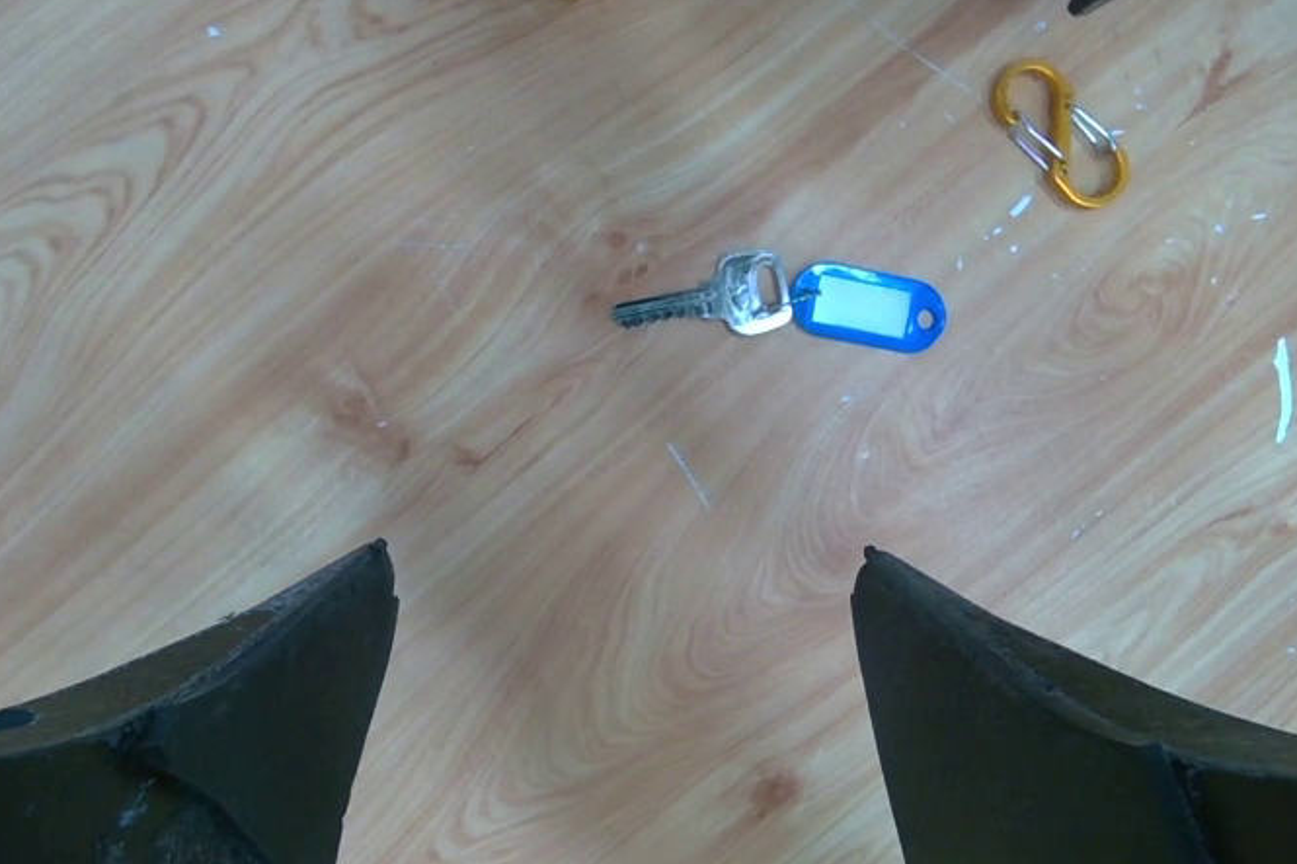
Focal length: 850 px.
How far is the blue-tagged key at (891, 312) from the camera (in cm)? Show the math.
Actual size ≈ 4.9 cm
Edge pixels: (792, 292), (945, 323)
Size in the image = sqrt((945 - 792)^2 + (323 - 292)^2) = 156 px
Depth = focal length * actual size / size in the image = 850 * 4.9 / 156 = 26.7 cm
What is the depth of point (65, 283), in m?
0.238
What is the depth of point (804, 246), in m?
0.254
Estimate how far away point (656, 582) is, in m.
0.258
